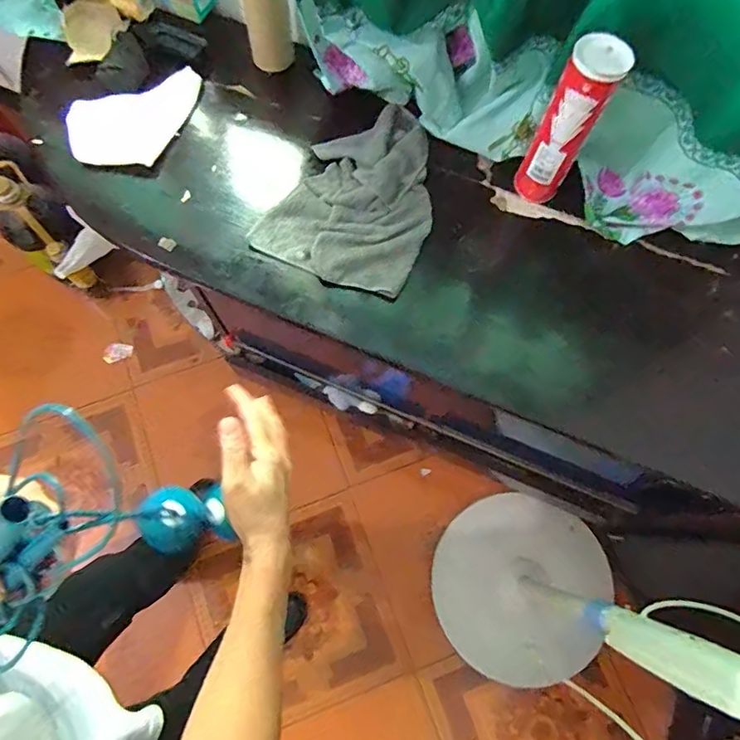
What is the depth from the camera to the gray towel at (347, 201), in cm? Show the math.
Edge pixels: (400, 106), (317, 279)
True size across the view ≈ 28.8 cm
Size in the image = √((400 − 317)² + (279 − 106)²) = 192 px
Focal length ≈ 530 px
Distance = focal length × true size / size in the image = 530 × 28.8 / 192 = 79.5 cm
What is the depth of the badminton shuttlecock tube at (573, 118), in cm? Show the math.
Edge pixels: (616, 36), (519, 195)
True size across the view ≈ 24.5 cm
Size in the image = √((616 − 519)² + (195 − 36)²) = 186 px
Distance = focal length × true size / size in the image = 530 × 24.5 / 186 = 69.8 cm
